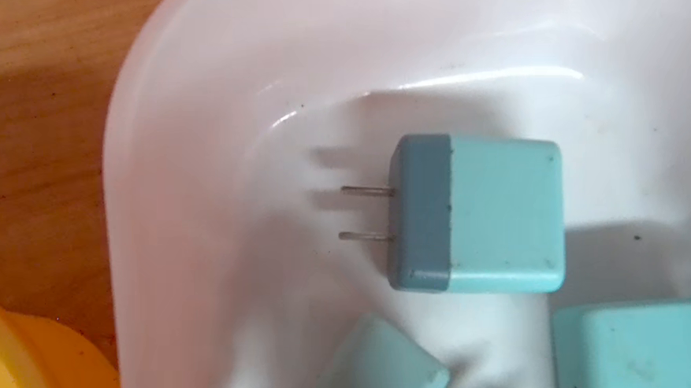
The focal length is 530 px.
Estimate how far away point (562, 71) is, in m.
0.17
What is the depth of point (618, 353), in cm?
13.9
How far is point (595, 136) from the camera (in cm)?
17.0
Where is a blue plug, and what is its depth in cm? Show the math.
Location: (478, 226)
Opposite edges: (450, 292), (455, 136)
Span in the image = √((455 - 450)² + (292 - 136)²) = 156 px
Real span ≈ 4.0 cm
Depth = focal length × real span / span in the image = 530 × 4.0 / 156 = 13.6 cm
